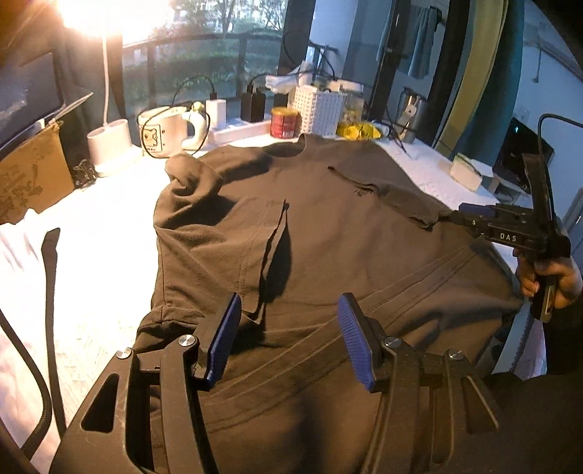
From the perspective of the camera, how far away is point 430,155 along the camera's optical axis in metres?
0.53

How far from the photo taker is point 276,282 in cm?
19.1

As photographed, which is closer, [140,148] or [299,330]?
[299,330]

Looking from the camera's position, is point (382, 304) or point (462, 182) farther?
point (462, 182)

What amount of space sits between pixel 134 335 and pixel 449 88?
1.37m

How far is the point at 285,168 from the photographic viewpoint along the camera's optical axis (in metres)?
0.34

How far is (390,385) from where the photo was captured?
0.173ft

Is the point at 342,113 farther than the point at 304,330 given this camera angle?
Yes

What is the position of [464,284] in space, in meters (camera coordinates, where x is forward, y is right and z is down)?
(0.207, 0.212, 0.053)

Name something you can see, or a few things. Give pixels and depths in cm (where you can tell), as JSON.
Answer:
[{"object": "dark brown T-shirt", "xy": [328, 226], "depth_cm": 25.1}, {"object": "white mug", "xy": [160, 131], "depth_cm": 30.1}, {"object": "cardboard box", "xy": [29, 179]}, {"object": "lit desk lamp", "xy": [109, 146], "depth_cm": 28.0}]

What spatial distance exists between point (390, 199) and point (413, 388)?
0.30m

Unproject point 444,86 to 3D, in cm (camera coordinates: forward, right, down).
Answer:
(71.0, 77.0, -76.8)

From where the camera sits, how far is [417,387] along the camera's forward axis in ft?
0.16

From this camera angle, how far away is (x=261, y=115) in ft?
1.40

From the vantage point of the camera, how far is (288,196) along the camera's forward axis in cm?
28.2

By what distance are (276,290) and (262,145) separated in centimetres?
31.7

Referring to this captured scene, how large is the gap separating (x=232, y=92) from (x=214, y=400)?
0.55m

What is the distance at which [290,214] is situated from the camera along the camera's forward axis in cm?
25.7
